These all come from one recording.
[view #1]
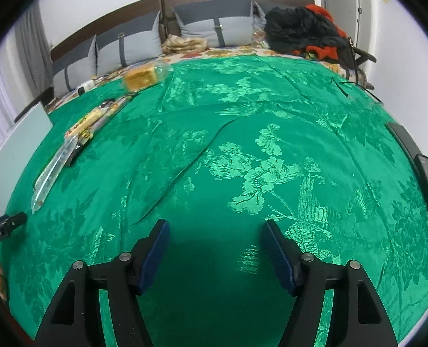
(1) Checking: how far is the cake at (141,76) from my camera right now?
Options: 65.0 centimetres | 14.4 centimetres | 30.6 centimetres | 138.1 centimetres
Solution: 30.6 centimetres
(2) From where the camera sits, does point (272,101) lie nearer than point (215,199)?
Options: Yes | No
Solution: No
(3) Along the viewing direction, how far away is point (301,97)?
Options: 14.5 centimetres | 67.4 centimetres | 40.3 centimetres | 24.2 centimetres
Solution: 24.2 centimetres
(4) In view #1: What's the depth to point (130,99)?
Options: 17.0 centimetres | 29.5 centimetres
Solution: 29.5 centimetres
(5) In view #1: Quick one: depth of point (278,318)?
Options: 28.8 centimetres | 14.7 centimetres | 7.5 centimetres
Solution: 7.5 centimetres
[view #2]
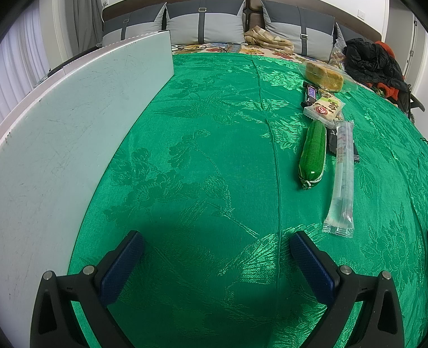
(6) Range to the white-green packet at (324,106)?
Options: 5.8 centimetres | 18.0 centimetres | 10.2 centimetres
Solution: 18.0 centimetres
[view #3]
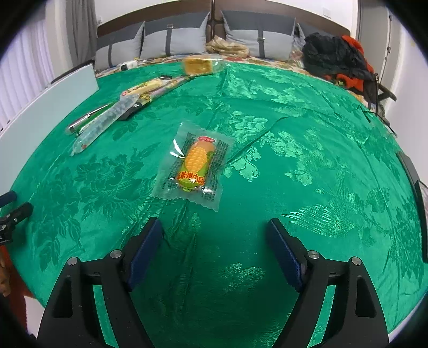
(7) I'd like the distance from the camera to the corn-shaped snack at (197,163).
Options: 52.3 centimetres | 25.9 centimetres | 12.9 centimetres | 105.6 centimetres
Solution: 12.9 centimetres
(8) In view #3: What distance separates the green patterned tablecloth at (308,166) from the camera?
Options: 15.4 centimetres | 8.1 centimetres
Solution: 15.4 centimetres
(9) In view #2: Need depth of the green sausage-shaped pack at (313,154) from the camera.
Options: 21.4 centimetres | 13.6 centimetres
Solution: 13.6 centimetres
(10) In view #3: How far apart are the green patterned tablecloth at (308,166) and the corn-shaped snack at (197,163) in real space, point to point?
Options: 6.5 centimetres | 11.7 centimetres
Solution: 11.7 centimetres
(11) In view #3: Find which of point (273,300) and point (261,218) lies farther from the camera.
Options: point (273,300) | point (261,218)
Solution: point (261,218)
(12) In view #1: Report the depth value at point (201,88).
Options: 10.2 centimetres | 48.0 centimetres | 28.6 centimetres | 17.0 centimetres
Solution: 28.6 centimetres
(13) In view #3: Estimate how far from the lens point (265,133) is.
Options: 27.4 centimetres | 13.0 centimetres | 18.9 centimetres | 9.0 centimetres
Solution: 18.9 centimetres
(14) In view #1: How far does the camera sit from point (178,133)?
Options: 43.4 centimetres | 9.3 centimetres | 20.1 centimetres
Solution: 20.1 centimetres
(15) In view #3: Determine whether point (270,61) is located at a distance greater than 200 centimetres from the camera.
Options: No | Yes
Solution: No
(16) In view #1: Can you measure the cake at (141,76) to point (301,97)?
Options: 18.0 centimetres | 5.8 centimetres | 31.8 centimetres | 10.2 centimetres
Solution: 31.8 centimetres
